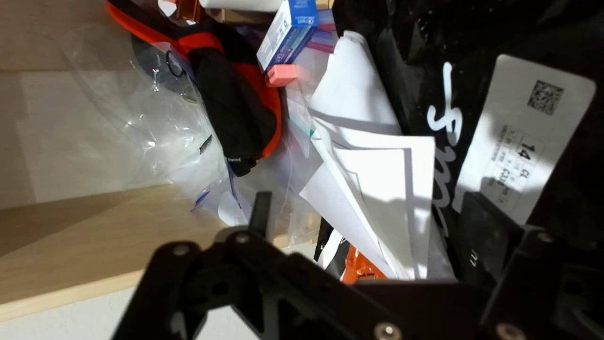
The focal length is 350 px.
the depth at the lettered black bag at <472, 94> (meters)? 0.190 m.
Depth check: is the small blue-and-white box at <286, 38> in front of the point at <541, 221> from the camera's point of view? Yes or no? No.
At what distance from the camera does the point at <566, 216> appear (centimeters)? 16.0 cm.
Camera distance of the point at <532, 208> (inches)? 6.8 in.
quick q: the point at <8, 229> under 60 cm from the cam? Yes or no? Yes.
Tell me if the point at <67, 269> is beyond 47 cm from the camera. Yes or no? No.
